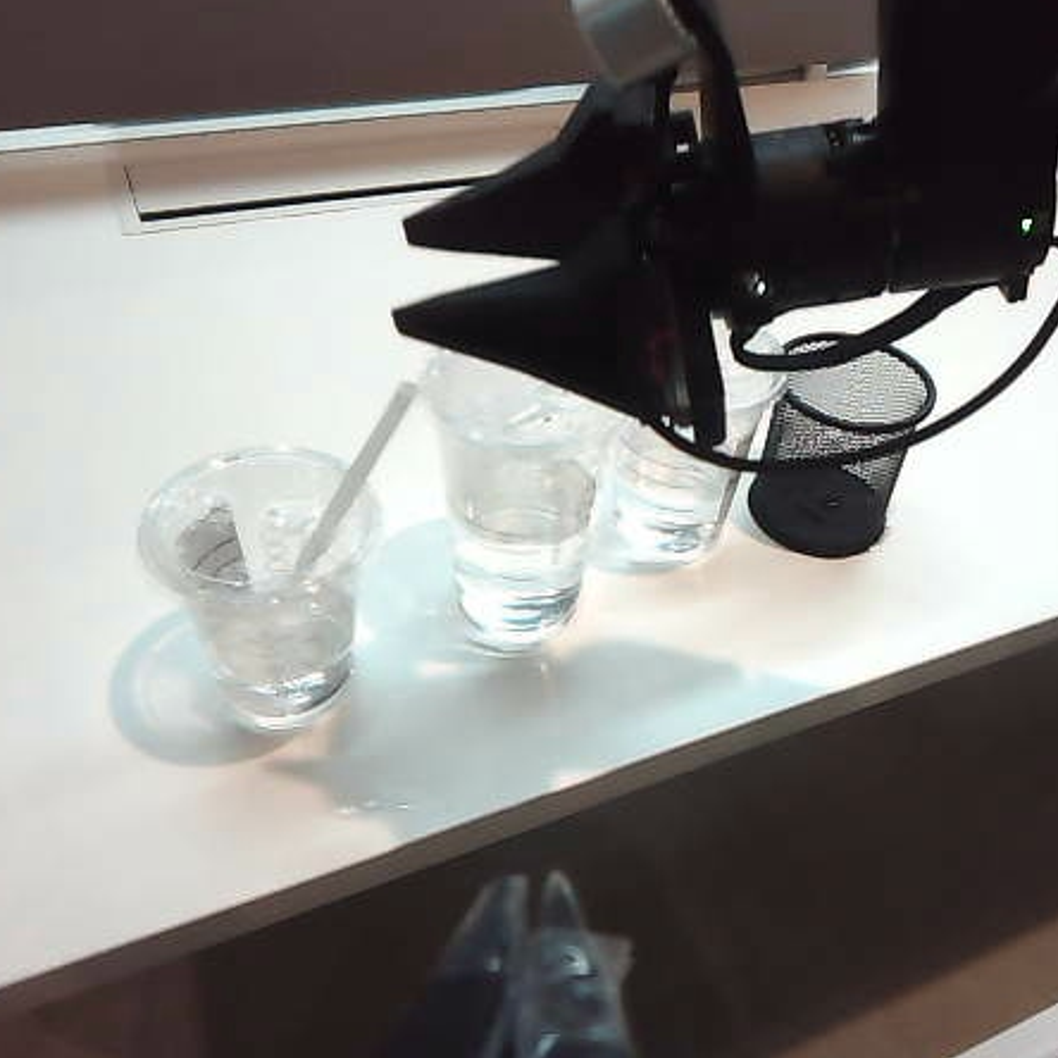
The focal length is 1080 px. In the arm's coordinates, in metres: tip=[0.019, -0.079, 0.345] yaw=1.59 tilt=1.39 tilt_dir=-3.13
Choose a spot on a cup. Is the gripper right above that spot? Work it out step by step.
Cup: pixel (263, 587)
Where the gripper would land: below the picture
Error right in the picture ≈ -0.128 m
Error up in the picture ≈ 0.258 m
Picture right, in the arm's axes = (cos(yaw), sin(yaw)) = (cos(1.59), sin(1.59)) = (-0.019, 1.000)
Picture up, in the arm's axes = (-sin(yaw), cos(yaw)) = (-1.000, -0.019)
Move = error right * picture right + error up * picture up = -0.128 * (-0.019, 1.000) + 0.258 * (-1.000, -0.019) = (-0.256, -0.133) m
New position = tip + move = (0.019, -0.079) + (-0.256, -0.133) = (-0.237, -0.212) m
Length of the move = sqrt((-0.256)^2 + (-0.133)^2) = 0.288 m
Lined up (within 0.02 m)? 0.288 >= 0.02, so no
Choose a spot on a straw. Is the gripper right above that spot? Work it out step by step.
Straw: pixel (349, 487)
Where the gripper would land: below the picture
Error right in the picture ≈ -0.103 m
Error up in the picture ≈ 0.302 m
Picture right, in the arm's axes = (cos(yaw), sin(yaw)) = (cos(1.59), sin(1.59)) = (-0.019, 1.000)
Picture up, in the arm's axes = (-sin(yaw), cos(yaw)) = (-1.000, -0.019)
Move = error right * picture right + error up * picture up = -0.103 * (-0.019, 1.000) + 0.302 * (-1.000, -0.019) = (-0.300, -0.109) m
New position = tip + move = (0.019, -0.079) + (-0.300, -0.109) = (-0.281, -0.188) m
Length of the move = sqrt((-0.300)^2 + (-0.109)^2) = 0.319 m
Lined up (within 0.02 m)? 0.319 >= 0.02, so no
